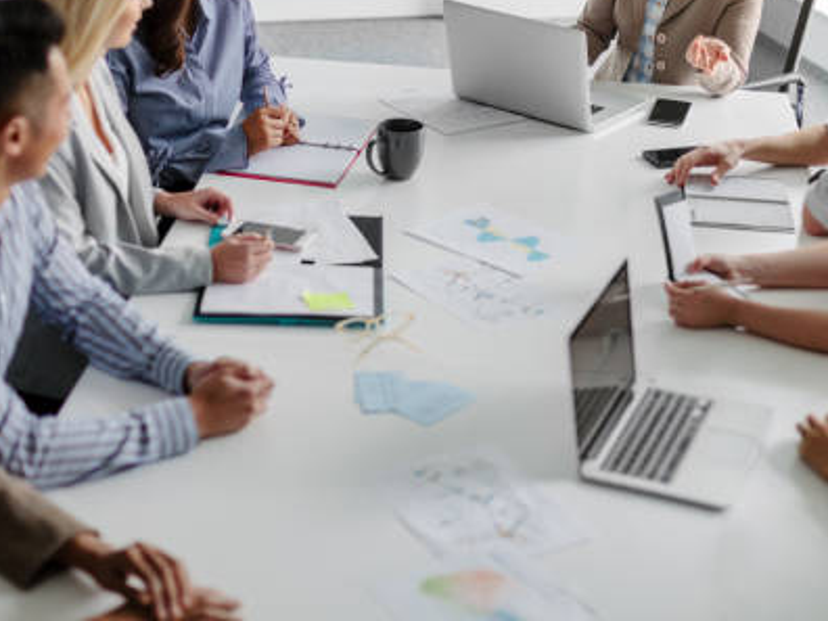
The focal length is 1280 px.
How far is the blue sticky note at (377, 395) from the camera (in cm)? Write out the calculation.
Opposite edges: (353, 380), (401, 380)
Actual span ≈ 6.5 cm
Apparent span = 401 − 353 = 48 px
Distance from the camera = focal length × actual span ÷ apparent span = 1280 × 6.5 ÷ 48 = 173.3 cm
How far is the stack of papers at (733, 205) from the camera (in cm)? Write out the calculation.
Opposite edges: (686, 198), (794, 207)
Actual span ≈ 20.6 cm
Apparent span = √((794 − 686)² + (207 − 198)²) = 108 px
Distance from the camera = focal length × actual span ÷ apparent span = 1280 × 20.6 ÷ 108 = 244.1 cm
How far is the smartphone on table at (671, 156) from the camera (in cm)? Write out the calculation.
Opposite edges: (641, 154), (695, 149)
Actual span ≈ 11.0 cm
Apparent span = √((695 − 641)² + (154 − 149)²) = 54 px
Distance from the camera = focal length × actual span ÷ apparent span = 1280 × 11.0 ÷ 54 = 260.7 cm
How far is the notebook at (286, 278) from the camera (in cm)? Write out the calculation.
Opposite edges: (196, 296), (384, 296)
Actual span ≈ 28.9 cm
Apparent span = 384 − 196 = 188 px
Distance from the camera = focal length × actual span ÷ apparent span = 1280 × 28.9 ÷ 188 = 196.8 cm
